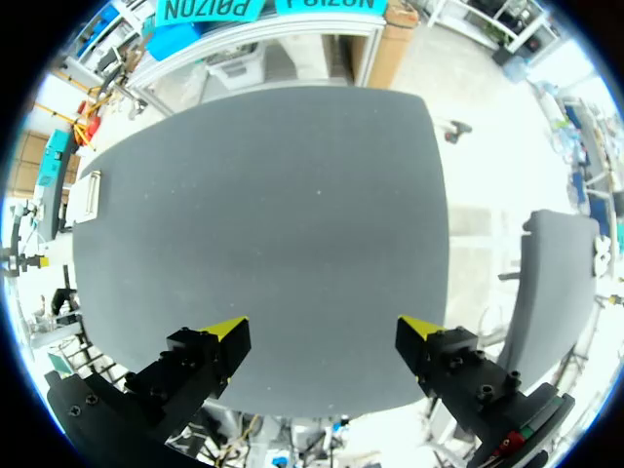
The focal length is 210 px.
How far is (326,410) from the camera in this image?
331mm

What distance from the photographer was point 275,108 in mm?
330

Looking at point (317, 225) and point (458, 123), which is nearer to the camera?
point (317, 225)

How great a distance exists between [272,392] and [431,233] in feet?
1.431

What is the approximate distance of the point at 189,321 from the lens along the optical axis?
1.085ft

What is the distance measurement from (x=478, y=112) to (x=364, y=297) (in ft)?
5.512

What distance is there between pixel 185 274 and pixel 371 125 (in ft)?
1.474

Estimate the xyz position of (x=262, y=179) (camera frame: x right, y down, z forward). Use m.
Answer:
(-0.102, -0.107, 0.331)

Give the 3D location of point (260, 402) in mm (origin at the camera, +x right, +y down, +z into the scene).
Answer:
(-132, 342, 331)

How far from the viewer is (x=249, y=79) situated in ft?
2.926

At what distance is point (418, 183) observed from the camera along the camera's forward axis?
1.091 feet

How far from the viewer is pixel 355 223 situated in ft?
1.089

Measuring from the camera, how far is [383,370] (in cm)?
33.2

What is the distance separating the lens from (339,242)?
33.2 centimetres

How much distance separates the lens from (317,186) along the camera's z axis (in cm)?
33.2

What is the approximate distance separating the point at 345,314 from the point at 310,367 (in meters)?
0.124

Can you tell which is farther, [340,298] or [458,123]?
[458,123]

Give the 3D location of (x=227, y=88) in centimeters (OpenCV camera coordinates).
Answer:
(-59.5, -96.8, 92.8)

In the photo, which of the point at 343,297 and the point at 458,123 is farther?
the point at 458,123

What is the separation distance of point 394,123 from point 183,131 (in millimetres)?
442

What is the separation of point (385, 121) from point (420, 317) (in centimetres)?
37.3
